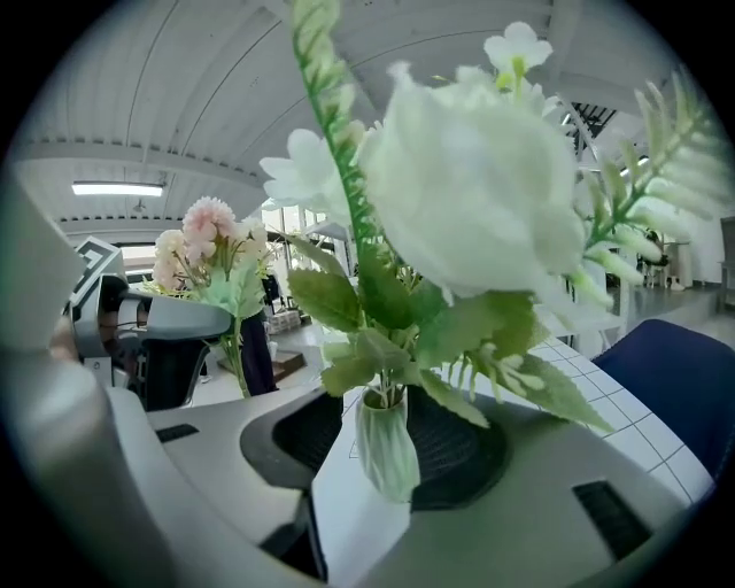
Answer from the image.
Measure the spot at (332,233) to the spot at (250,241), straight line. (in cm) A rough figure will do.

122 cm

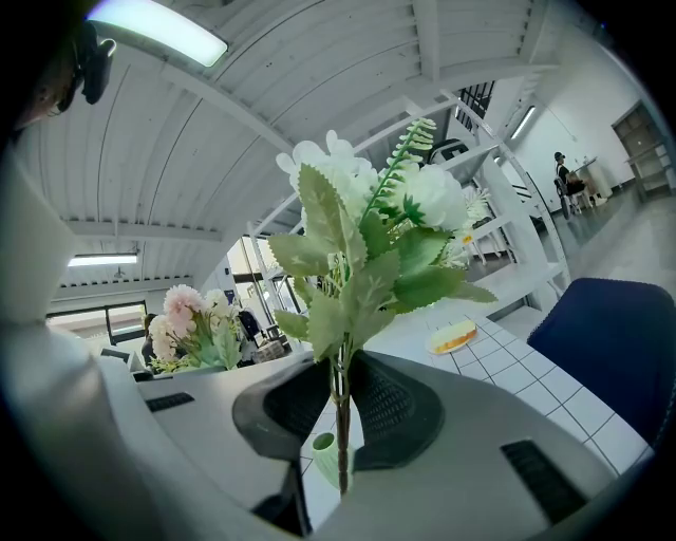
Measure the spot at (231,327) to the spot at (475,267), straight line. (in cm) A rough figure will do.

451 cm

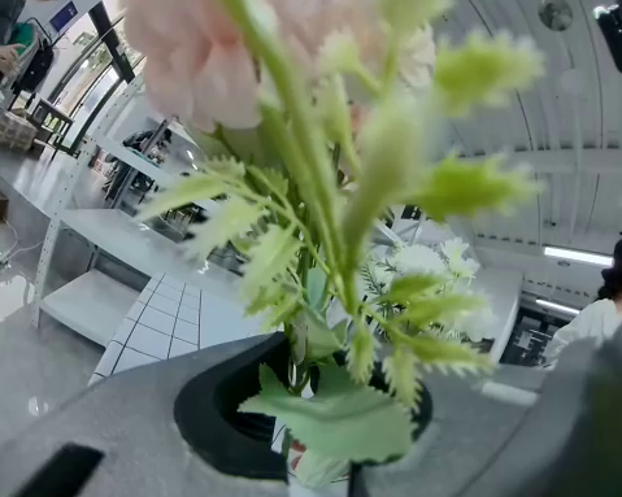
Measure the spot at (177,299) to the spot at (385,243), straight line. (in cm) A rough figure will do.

154 cm

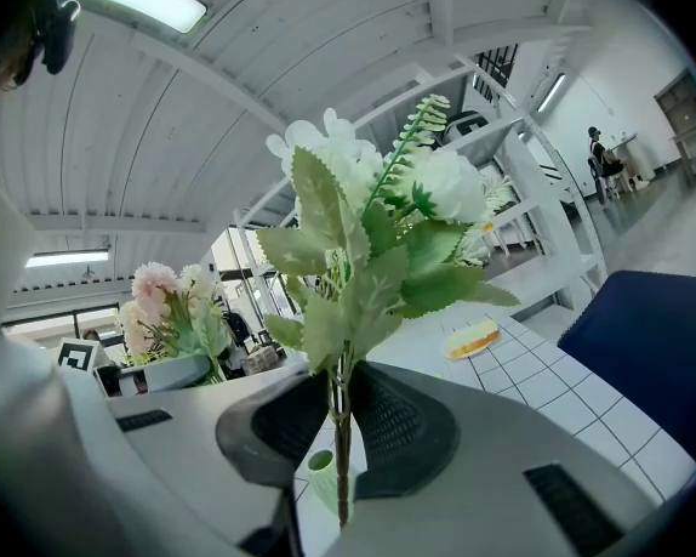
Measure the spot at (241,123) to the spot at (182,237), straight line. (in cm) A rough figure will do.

200 cm

